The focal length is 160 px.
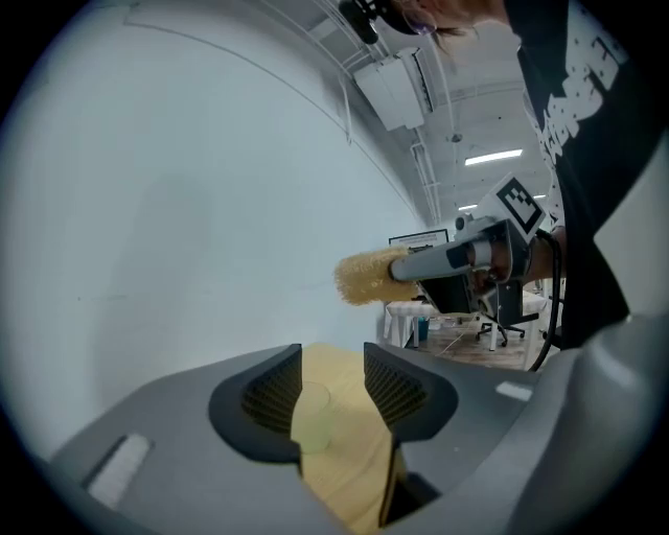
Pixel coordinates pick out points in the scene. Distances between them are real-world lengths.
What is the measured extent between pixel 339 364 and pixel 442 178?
4.717 meters

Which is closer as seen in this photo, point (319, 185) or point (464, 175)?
point (319, 185)

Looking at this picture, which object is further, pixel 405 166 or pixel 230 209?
pixel 405 166

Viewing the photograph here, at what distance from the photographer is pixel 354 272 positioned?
0.562 ft

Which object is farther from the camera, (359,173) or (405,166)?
(405,166)

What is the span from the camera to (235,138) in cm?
40.9

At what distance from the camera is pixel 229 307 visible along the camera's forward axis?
0.385 metres

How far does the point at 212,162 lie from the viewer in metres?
0.357

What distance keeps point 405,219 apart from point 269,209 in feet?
7.330

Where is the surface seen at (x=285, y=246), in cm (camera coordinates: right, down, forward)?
(-17.8, -8.1, 56.2)

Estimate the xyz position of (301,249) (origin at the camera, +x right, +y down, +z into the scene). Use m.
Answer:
(-0.131, -0.076, 0.622)

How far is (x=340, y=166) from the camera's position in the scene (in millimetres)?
931

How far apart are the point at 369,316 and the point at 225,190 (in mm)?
1014

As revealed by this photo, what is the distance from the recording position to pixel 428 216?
4.569 m

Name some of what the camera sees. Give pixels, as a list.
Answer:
- cup (315, 413)

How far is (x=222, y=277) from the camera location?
1.242 feet

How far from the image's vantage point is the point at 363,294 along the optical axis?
0.562 ft

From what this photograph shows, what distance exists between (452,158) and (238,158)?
4.211 meters
